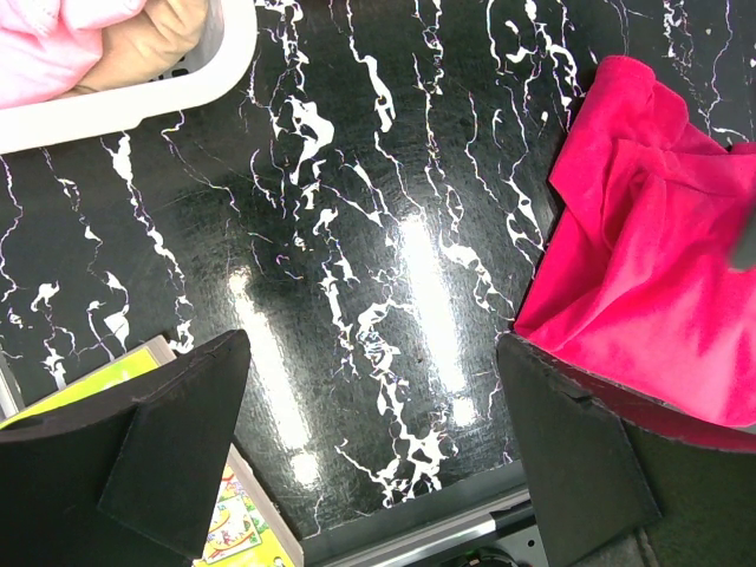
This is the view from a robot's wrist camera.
The gap from the gripper tips to the book at pixel column 248, row 534 is around 9.3 inches.
Along the tool axis, the white basket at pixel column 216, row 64 sits beyond the tool tip by 5.1 inches.
Measured at the fingertips, my distance to the red cloth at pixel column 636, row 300 is 10.5 inches.
With the gripper as reference, the white basket sits to the left.
